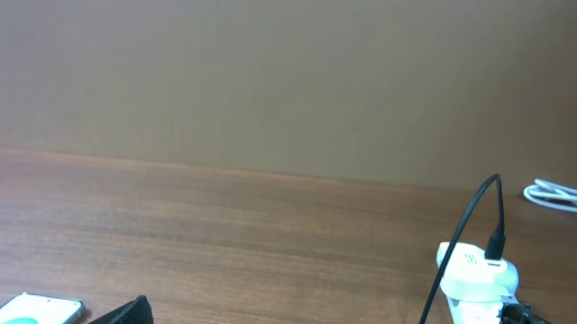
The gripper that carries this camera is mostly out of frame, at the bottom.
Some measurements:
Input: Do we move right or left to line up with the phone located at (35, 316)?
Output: left
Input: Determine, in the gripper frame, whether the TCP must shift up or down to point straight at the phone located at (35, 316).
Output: down
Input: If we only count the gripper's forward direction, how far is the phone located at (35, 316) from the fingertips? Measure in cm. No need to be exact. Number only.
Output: 16
